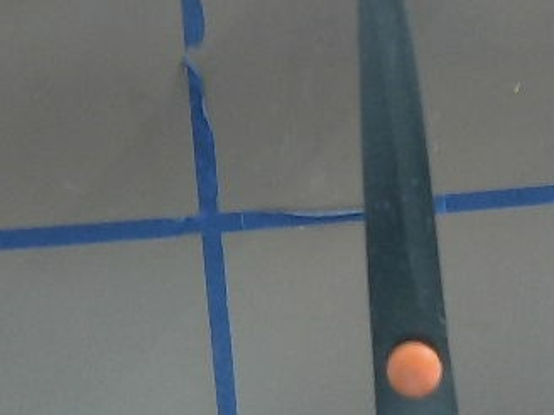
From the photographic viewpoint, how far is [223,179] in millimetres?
412

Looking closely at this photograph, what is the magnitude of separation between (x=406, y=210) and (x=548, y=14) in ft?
1.03

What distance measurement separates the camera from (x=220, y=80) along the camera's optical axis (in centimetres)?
40.5

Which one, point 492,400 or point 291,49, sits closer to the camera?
point 291,49

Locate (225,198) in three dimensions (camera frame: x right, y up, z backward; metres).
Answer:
(-0.026, 0.005, -0.413)

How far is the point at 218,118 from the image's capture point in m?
0.41

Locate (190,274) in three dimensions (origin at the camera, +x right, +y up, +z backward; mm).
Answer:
(-45, -35, -417)

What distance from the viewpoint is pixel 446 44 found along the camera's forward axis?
410 millimetres

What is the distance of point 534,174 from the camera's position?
423 mm

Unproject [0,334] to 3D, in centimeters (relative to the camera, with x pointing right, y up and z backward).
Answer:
(-14.0, -6.5, -41.4)

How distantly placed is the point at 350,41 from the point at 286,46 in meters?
0.03

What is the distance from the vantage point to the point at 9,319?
41.4 cm

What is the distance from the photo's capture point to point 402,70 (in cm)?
14.5

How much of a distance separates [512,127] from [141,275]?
0.21 m

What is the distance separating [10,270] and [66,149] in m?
0.07

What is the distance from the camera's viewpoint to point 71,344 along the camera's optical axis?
418 mm

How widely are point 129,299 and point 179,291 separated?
1.02 inches

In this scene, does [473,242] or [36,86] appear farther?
[473,242]

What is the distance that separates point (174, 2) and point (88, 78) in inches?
2.25

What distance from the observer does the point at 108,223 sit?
0.41 m
